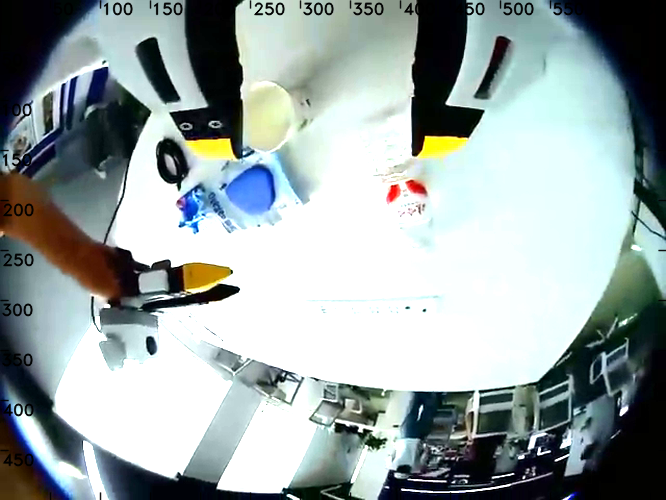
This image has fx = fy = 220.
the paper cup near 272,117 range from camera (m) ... 0.176
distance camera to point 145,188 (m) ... 0.467
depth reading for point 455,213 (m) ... 0.250
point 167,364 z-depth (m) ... 1.636
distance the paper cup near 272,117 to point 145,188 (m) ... 0.573
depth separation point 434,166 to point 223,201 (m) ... 0.146
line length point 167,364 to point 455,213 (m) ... 2.633
